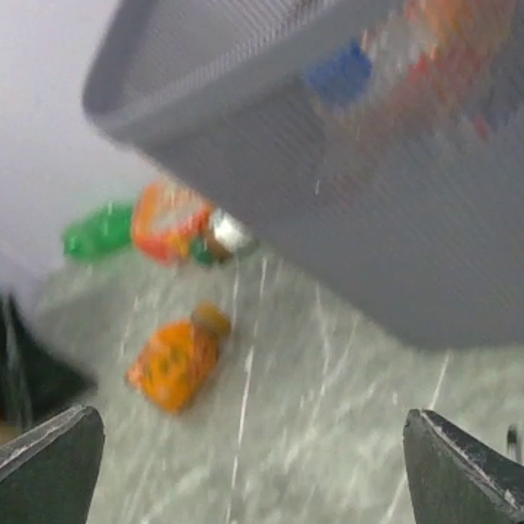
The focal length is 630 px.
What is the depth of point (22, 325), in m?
0.44
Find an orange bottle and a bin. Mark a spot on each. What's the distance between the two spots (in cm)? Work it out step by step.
Orange bottle: pixel (169, 371), depth ≈ 62.2 cm
Bin: pixel (422, 160), depth ≈ 29.0 cm
Difference across the image ≈ 20.7 cm
Depth difference = 62.2 - 29.0 = 33.2 cm
Distance = √(difference across the image² + depth difference²) = √(20.7² + 33.2²) = 39.1 cm
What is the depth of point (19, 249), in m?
1.04
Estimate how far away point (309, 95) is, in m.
0.26
